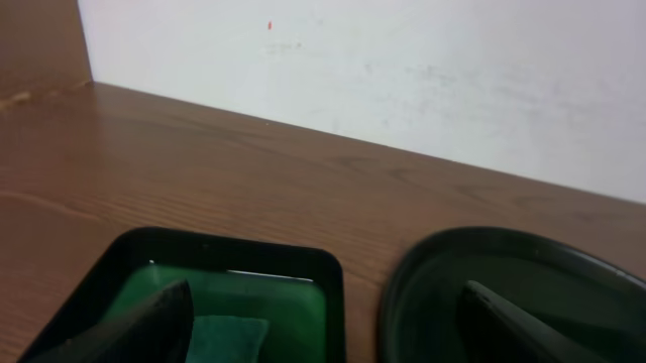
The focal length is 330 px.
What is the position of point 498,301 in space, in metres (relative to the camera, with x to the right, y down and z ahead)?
(0.041, 0.029, 0.077)

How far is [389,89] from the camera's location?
0.56 m

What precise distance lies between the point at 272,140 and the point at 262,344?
36.7 centimetres

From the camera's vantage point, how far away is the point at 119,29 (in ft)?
1.87

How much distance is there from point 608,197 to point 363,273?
556 mm

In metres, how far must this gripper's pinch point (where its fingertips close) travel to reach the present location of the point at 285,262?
0.21

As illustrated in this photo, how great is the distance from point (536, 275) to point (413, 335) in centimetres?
18.8

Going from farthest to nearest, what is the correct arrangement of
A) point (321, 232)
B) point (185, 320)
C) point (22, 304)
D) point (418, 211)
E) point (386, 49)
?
1. point (386, 49)
2. point (418, 211)
3. point (321, 232)
4. point (22, 304)
5. point (185, 320)

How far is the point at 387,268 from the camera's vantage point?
35.0 cm

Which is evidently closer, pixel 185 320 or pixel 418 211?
pixel 185 320

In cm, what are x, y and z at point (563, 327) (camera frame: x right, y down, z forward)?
(23.1, 14.0, 31.4)

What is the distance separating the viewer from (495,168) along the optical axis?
61.1cm

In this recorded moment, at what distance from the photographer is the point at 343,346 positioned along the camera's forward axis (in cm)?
22.3

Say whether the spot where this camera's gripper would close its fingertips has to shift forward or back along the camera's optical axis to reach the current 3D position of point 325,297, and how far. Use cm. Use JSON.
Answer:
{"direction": "forward", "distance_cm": 20.3}

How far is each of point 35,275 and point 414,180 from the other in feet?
1.54

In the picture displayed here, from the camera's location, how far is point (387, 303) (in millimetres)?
291

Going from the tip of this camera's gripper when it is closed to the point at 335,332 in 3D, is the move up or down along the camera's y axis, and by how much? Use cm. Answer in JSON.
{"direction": "down", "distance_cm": 8.6}

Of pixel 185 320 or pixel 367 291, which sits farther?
pixel 367 291

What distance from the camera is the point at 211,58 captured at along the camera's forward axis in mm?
573

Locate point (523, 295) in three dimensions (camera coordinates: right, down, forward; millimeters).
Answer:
(206, 118, 338)

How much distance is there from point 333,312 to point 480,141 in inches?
17.84

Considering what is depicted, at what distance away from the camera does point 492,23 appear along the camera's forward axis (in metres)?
0.49

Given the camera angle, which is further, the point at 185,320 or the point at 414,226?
the point at 414,226

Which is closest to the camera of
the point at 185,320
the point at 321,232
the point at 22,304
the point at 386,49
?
the point at 185,320

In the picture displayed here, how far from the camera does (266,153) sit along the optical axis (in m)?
0.52

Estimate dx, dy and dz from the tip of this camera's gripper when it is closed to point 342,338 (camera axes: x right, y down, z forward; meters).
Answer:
(0.013, 0.077, 0.136)

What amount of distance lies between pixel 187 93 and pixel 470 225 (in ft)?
1.77
